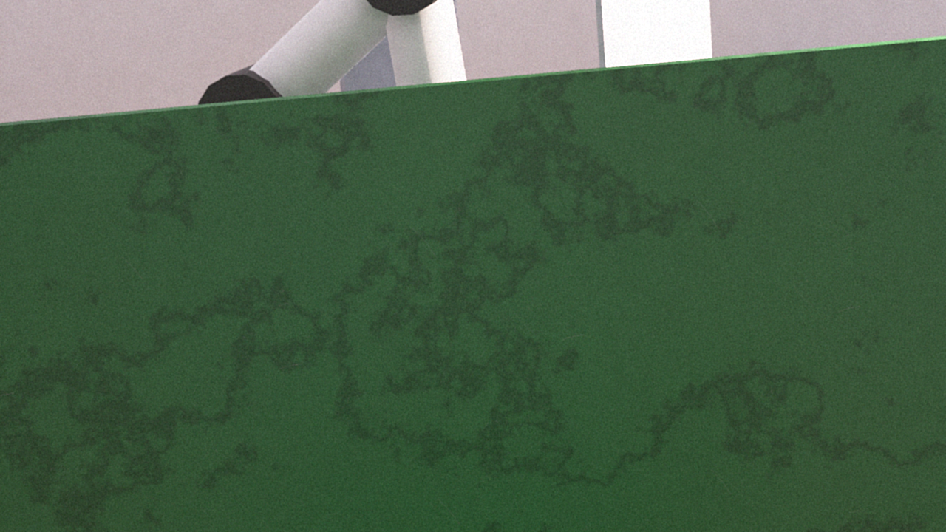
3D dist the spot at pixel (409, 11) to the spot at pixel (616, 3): 0.2 m
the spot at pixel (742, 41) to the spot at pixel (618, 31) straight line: 3.8 m
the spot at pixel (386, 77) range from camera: 2.0 m
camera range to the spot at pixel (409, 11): 1.7 m
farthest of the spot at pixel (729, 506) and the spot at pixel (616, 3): the spot at pixel (616, 3)
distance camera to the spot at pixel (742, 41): 5.4 m
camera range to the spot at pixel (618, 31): 1.7 m
